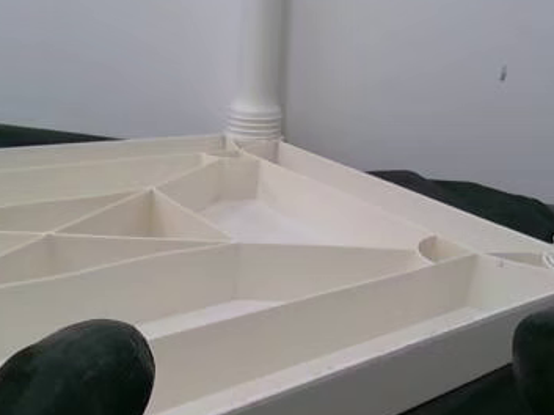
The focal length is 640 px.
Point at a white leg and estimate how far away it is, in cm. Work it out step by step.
Position in the image: (255, 112)
Endpoints: (242, 21), (286, 23)
Size in the image = √((286 - 242)² + (23 - 21)²) = 44 px
Real size ≈ 3.5 cm
Depth = focal length × real size / size in the image = 640 × 3.5 / 44 = 50.9 cm
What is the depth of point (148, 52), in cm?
54.5
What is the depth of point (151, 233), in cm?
39.3
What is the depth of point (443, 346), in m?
0.255
